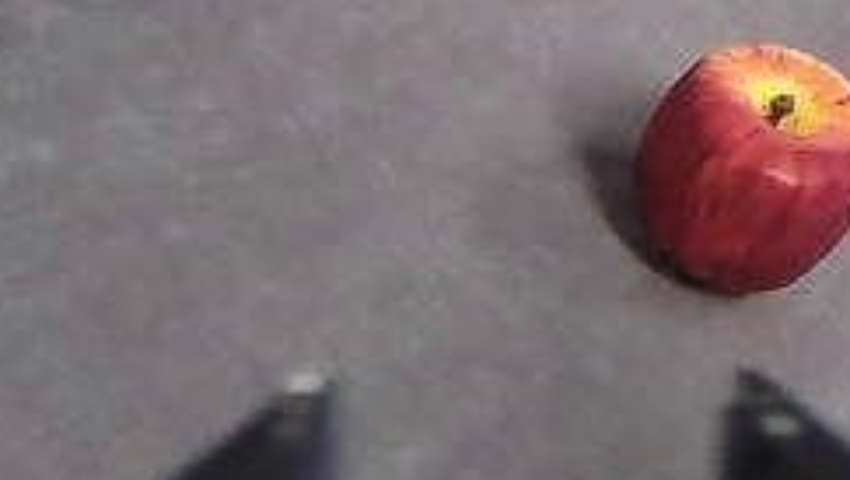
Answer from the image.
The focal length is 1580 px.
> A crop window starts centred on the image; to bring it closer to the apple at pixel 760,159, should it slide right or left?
right
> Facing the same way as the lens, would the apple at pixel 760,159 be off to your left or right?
right
